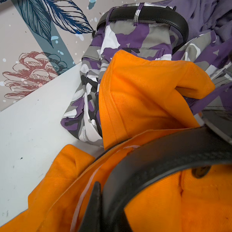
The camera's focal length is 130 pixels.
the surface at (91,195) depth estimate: 3.1in
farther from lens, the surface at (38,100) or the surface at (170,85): The surface at (38,100)
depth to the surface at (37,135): 13.7in
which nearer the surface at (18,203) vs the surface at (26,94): The surface at (18,203)
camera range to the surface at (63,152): 8.7in
